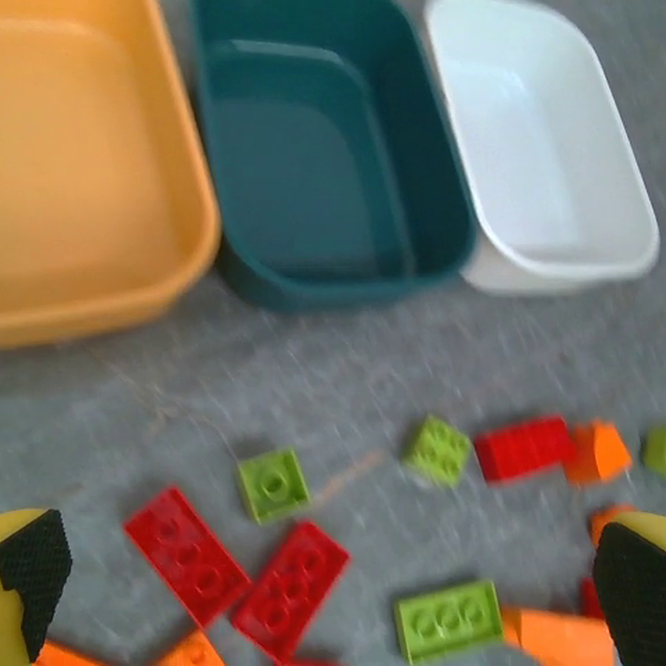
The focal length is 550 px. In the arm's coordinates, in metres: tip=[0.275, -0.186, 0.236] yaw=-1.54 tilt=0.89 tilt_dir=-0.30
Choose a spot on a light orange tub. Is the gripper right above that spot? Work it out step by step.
Light orange tub: pixel (52, 208)
Going straight down, the gripper lands at: (188, 543)
Offset right in the image ≈ -0.093 m
Offset up in the image ≈ 0.187 m
Image right, in the arm's axes = (cos(yaw), sin(yaw)) = (cos(-1.54), sin(-1.54)) = (0.031, -1.000)
Image up, in the arm's axes = (-sin(yaw), cos(yaw)) = (1.000, 0.031)
Move = offset right · image right + offset up · image up = -0.093 · (0.031, -1.000) + 0.187 · (1.000, 0.031) = (0.184, 0.099) m
Goal = tip + move = (0.275, -0.186) + (0.184, 0.099) = (0.459, -0.087) m
Distance to move = √(0.184² + 0.099²) = 0.209 m
Lined up (within 0.02 m)? 0.209 ≥ 0.02, so no
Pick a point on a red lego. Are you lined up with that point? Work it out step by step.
Red lego: pixel (169, 533)
Going straight down, the gripper lands at: (188, 543)
Offset right in the image ≈ -0.010 m
Offset up in the image ≈ 0.004 m
Image right, in the arm's axes = (cos(yaw), sin(yaw)) = (cos(-1.54), sin(-1.54)) = (0.031, -1.000)
Image up, in the arm's axes = (-sin(yaw), cos(yaw)) = (1.000, 0.031)
Move = offset right · image right + offset up · image up = -0.010 · (0.031, -1.000) + 0.004 · (1.000, 0.031) = (0.004, 0.010) m
Goal = tip + move = (0.275, -0.186) + (0.004, 0.010) = (0.279, -0.176) m
Distance to move = √(0.004² + 0.010²) = 0.011 m
Lined up (within 0.02 m)? 0.011 < 0.02, so yes
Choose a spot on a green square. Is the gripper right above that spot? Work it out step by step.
Green square: pixel (453, 620)
Going straight down, the gripper lands at: (188, 543)
Offset right in the image ≈ 0.155 m
Offset up in the image ≈ -0.043 m
Image right, in the arm's axes = (cos(yaw), sin(yaw)) = (cos(-1.54), sin(-1.54)) = (0.031, -1.000)
Image up, in the arm's axes = (-sin(yaw), cos(yaw)) = (1.000, 0.031)
Move = offset right · image right + offset up · image up = 0.155 · (0.031, -1.000) + (-0.043) · (1.000, 0.031) = (-0.038, -0.156) m
Goal = tip + move = (0.275, -0.186) + (-0.038, -0.156) = (0.237, -0.342) m
Distance to move = √((-0.038)² + (-0.156)²) = 0.161 m
Lined up (within 0.02 m)? 0.161 ≥ 0.02, so no
